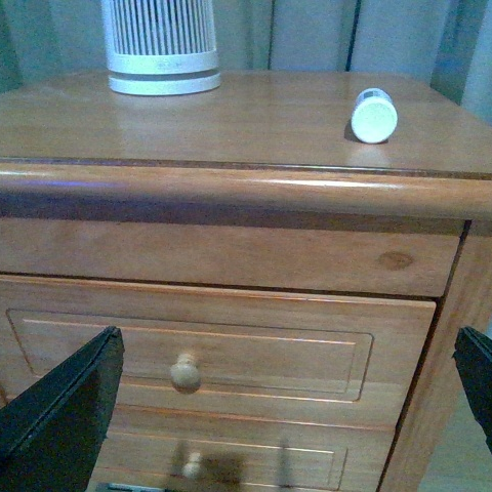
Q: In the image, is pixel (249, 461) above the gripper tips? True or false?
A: False.
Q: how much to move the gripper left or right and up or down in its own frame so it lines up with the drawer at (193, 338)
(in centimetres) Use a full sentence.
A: To center the drawer at (193, 338) on the tool axis, the gripper moves 5.6 cm left and 14.9 cm down.
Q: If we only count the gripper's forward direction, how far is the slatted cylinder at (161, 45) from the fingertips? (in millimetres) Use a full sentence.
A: The approach-axis offset between the TCP and the slatted cylinder at (161, 45) is 386 mm.
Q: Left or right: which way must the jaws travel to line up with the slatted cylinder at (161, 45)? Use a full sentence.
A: With respect to the fingers, the slatted cylinder at (161, 45) is located on the left.
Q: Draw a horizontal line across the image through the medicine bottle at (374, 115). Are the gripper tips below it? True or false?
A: True.
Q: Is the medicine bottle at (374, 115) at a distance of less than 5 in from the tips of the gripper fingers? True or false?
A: False.
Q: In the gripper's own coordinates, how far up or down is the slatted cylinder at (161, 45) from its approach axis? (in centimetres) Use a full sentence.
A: The up/down offset of the slatted cylinder at (161, 45) from the tool axis, in the gripper frame, is 4.4 cm up.
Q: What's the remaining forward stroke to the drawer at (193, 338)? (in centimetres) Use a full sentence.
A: The remaining forward travel before the fingers are even with the drawer at (193, 338) is 16.6 cm.
